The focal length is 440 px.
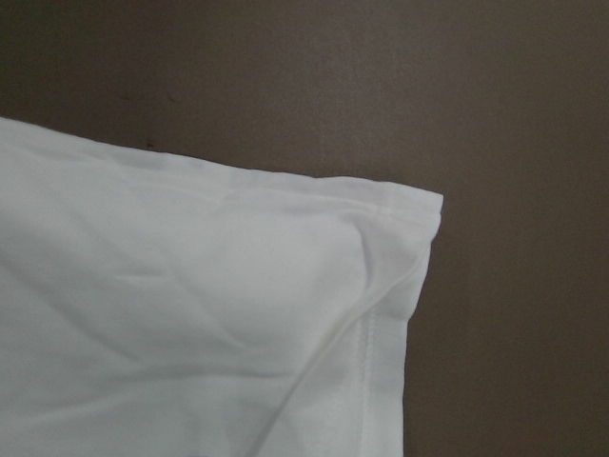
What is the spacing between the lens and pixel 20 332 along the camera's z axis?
0.14m

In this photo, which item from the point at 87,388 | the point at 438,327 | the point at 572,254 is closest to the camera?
the point at 87,388

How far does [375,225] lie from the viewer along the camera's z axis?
0.17 meters

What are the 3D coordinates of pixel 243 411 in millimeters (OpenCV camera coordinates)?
(-21, 62, 148)

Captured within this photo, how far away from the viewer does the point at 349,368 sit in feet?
0.53

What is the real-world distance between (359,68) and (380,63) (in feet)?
0.04

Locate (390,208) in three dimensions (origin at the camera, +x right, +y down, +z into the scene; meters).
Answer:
(0.034, -0.008, 0.175)

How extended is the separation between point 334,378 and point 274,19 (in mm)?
152

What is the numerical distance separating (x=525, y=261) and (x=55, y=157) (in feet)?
0.66

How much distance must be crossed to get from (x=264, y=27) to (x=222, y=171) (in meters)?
0.07

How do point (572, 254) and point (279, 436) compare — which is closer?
point (279, 436)

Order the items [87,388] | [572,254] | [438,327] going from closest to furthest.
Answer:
[87,388] < [438,327] < [572,254]

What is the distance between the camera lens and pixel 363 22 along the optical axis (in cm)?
20.6

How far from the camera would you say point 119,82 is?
17.2 cm

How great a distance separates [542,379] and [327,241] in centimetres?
12.3

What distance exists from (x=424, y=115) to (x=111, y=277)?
15.1 cm

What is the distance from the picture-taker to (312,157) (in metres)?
0.19

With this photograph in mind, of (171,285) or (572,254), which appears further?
(572,254)

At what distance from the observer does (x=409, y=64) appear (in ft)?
0.69

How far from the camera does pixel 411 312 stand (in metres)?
0.18

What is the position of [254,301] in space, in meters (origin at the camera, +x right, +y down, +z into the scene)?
(-0.017, 0.025, 0.146)

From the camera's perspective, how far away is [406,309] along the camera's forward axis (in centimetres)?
17.5

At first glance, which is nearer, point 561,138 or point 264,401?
point 264,401
